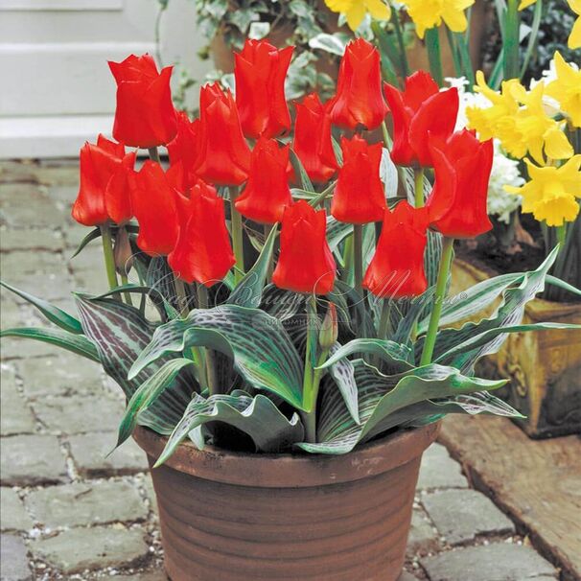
Input: So how far away from us is the cluster of red tulips in this picture (feet)?
Output: 4.1
Input: Please tell me the depth of the clay pot rim as seen from the camera. [feet]
Output: 4.4
Input: Which object has the greater depth, the point at x=506, y=357 or the variegated striped leaf at x=237, y=343?
Output: point at x=506, y=357
Input: how far between the grey paving stone at x=86, y=503 and the clay pot rim at x=291, y=462
[feet]
Output: 1.5
Input: Give me the range from the camera to the grey paving stone at x=86, y=503. [feet]
Output: 5.7
